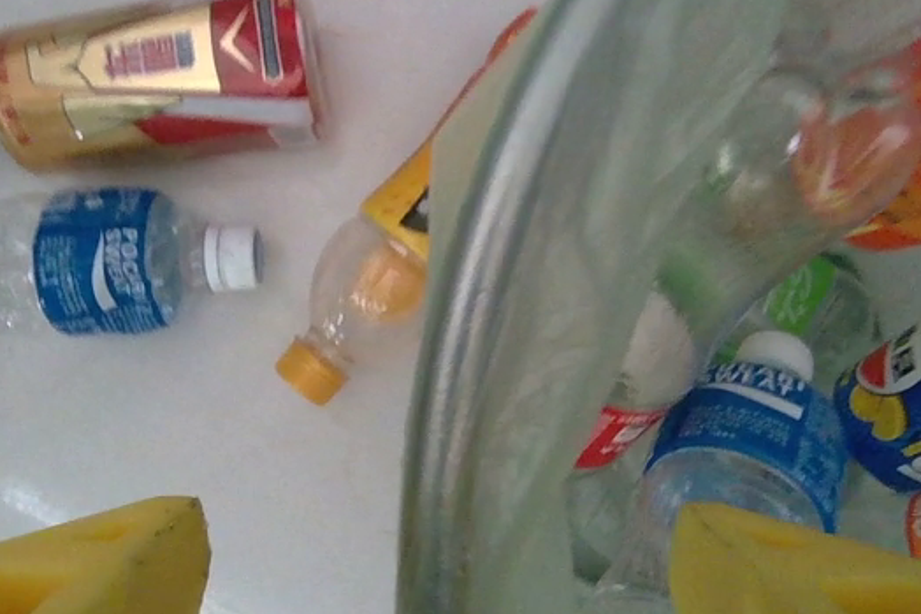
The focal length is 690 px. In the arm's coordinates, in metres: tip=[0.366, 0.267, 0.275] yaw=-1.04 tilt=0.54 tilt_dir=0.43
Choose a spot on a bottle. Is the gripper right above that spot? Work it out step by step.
Bottle: at (74, 261)
Going straight down, the gripper lands at: (405, 384)
Offset right in the image ≈ -0.138 m
Offset up in the image ≈ 0.055 m
Image right, in the arm's axes = (cos(yaw), sin(yaw)) = (cos(-1.04), sin(-1.04)) = (0.506, -0.862)
Image up, in the arm's axes = (-sin(yaw), cos(yaw)) = (0.862, 0.506)
Move = offset right × image right + offset up × image up = -0.138 × (0.506, -0.862) + 0.055 × (0.862, 0.506) = (-0.022, 0.147) m
Goal = tip + move = (0.366, 0.267) + (-0.022, 0.147) = (0.344, 0.414) m
Length of the move = √((-0.022)² + 0.147²) = 0.149 m
Lined up (within 0.02 m)? 0.149 ≥ 0.02, so no
